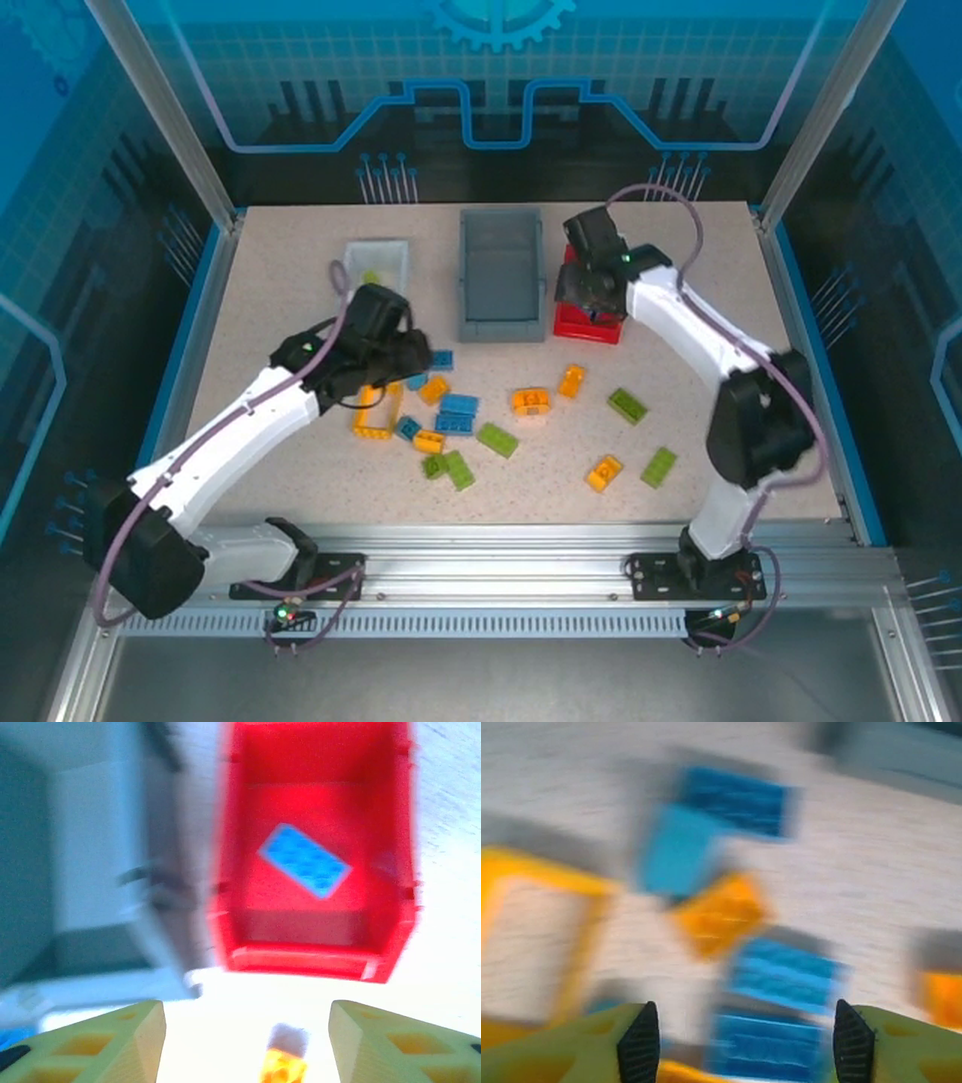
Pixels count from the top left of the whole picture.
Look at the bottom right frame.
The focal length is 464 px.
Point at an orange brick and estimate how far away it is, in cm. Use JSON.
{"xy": [721, 914], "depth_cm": 24.6}
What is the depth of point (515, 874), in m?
0.234
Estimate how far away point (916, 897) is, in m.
0.310
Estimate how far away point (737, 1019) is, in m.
0.242
